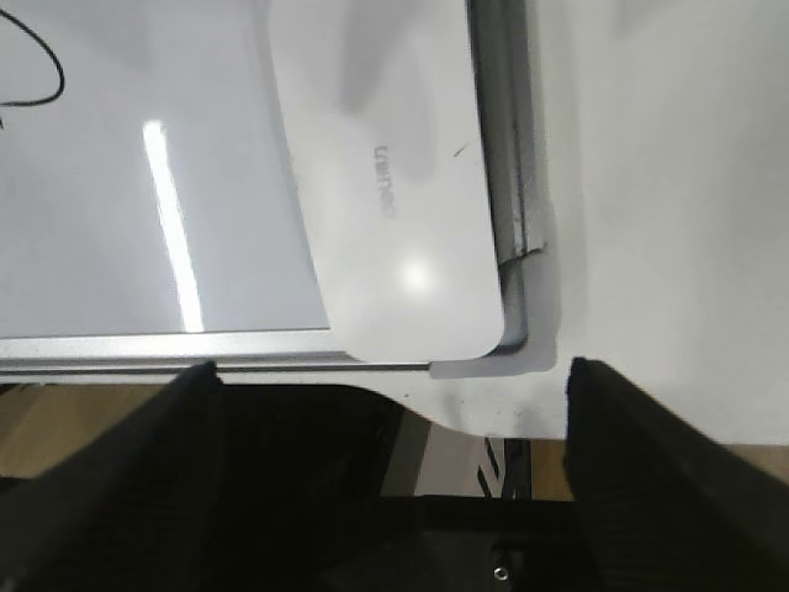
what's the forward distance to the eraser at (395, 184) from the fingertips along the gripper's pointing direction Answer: The eraser at (395, 184): 9.2cm.
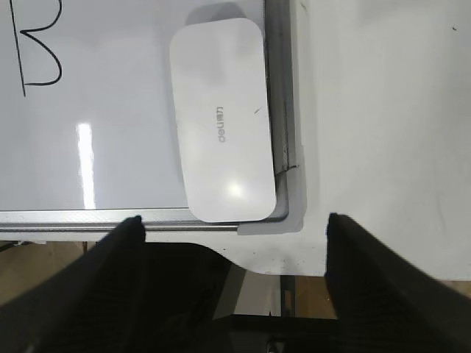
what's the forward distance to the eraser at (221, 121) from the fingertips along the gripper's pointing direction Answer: The eraser at (221, 121): 13.2cm.
